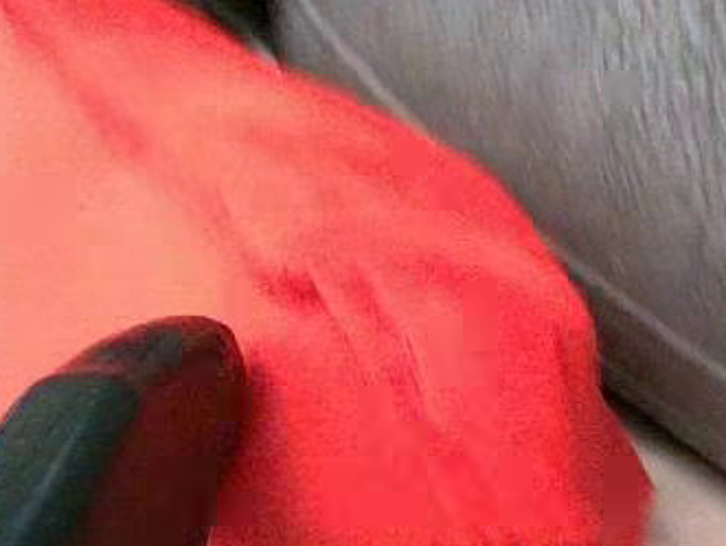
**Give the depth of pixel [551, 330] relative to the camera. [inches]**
4.0 inches

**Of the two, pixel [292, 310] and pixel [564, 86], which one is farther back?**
Pixel [564, 86]

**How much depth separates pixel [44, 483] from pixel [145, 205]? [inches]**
2.6 inches

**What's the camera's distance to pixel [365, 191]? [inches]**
4.7 inches

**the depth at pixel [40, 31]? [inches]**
6.7 inches

